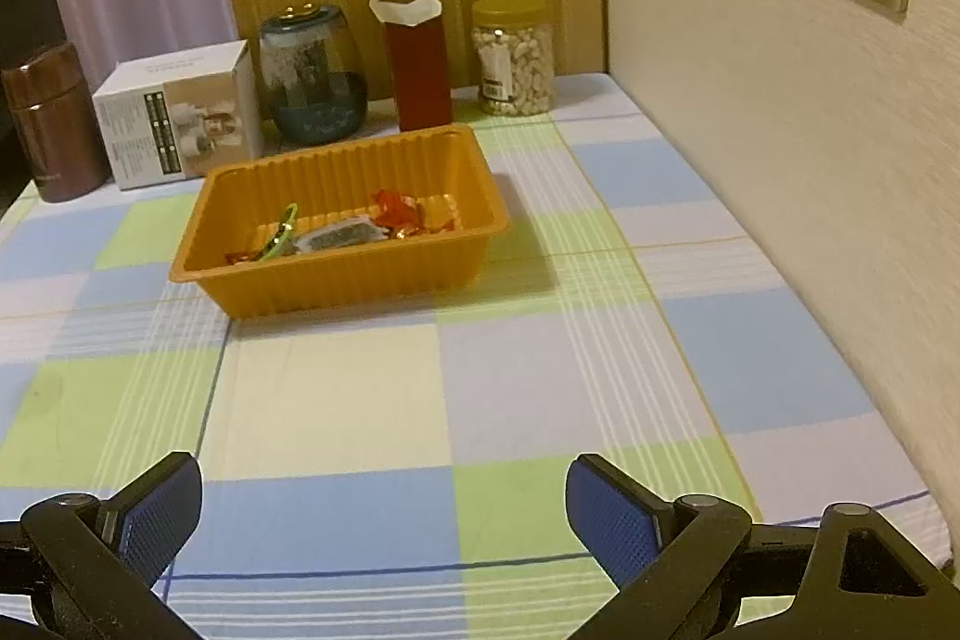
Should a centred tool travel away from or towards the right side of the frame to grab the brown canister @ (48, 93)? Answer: away from
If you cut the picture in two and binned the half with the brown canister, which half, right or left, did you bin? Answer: left
